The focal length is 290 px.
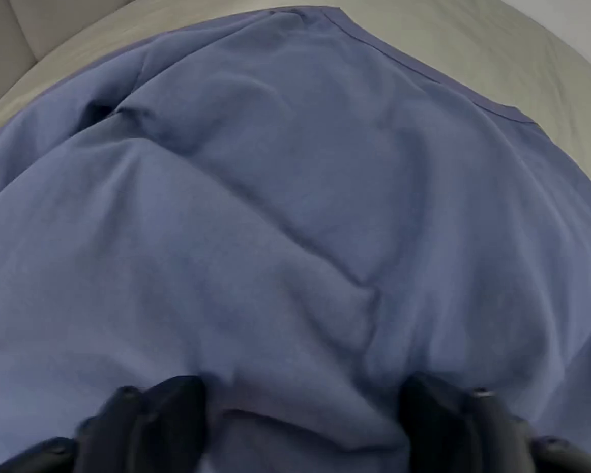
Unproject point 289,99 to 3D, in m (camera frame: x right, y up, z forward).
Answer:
(-0.005, 0.093, 0.183)

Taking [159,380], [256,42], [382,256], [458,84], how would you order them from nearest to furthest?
[159,380] < [382,256] < [458,84] < [256,42]

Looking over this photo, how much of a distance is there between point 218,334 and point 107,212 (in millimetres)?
93

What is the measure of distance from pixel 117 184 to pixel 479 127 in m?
0.251

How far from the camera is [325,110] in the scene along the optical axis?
0.598 ft

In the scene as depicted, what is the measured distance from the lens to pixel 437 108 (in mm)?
192

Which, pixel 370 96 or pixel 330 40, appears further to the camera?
pixel 330 40

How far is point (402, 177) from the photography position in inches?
6.46

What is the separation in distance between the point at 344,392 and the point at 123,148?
180 mm

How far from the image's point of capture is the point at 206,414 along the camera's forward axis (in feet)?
0.371

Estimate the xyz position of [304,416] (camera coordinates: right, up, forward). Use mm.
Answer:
(4, -76, 108)

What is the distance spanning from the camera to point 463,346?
126mm

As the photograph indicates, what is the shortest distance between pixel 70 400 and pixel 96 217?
4.04 inches

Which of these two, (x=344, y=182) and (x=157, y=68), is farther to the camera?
(x=157, y=68)

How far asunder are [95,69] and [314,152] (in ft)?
0.672

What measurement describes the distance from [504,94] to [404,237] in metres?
0.170

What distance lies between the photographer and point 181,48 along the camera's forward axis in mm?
200

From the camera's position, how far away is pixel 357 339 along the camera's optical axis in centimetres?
12.7

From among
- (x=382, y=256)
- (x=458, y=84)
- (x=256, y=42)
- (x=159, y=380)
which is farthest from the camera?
(x=256, y=42)

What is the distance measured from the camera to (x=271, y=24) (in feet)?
0.728

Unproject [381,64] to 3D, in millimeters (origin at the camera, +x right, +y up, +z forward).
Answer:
(71, 145, 210)

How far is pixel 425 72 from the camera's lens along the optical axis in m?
0.218

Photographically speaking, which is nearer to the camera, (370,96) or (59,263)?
(59,263)
